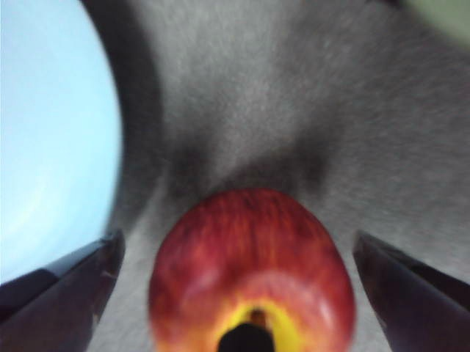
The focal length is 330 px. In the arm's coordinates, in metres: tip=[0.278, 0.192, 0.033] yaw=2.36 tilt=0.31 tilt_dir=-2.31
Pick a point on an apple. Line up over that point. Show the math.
Apple: pixel (253, 271)
Where the gripper would land: (240, 238)
Offset right in the picture ~ 0.004 m
Offset up in the picture ~ 0.001 m
Picture right, in the arm's axes = (cos(yaw), sin(yaw)) = (cos(2.36), sin(2.36)) = (-0.710, 0.704)
Picture up, in the arm's axes = (-sin(yaw), cos(yaw)) = (-0.704, -0.710)
Move = offset right * picture right + offset up * picture up = 0.004 * (-0.710, 0.704) + 0.001 * (-0.704, -0.710) = (-0.004, 0.002) m
Goal = tip + move = (0.278, 0.192) + (-0.004, 0.002) = (0.274, 0.194) m
Distance to move = sqrt((-0.004)**2 + 0.002**2) = 0.004 m
Lined up before moving (within 0.02 m)? 0.004 < 0.02, so yes
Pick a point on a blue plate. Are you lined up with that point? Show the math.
Blue plate: pixel (52, 131)
Where the gripper would land: (240, 238)
Offset right in the picture ~ -0.084 m
Offset up in the picture ~ 0.042 m
Picture right, in the arm's axes = (cos(yaw), sin(yaw)) = (cos(2.36), sin(2.36)) = (-0.710, 0.704)
Picture up, in the arm's axes = (-sin(yaw), cos(yaw)) = (-0.704, -0.710)
Move = offset right * picture right + offset up * picture up = -0.084 * (-0.710, 0.704) + 0.042 * (-0.704, -0.710) = (0.030, -0.089) m
Goal = tip + move = (0.278, 0.192) + (0.030, -0.089) = (0.308, 0.103) m
Distance to move = sqrt(0.030**2 + (-0.089)**2) = 0.094 m
Lined up (within 0.02 m)? 0.094 >= 0.02, so no
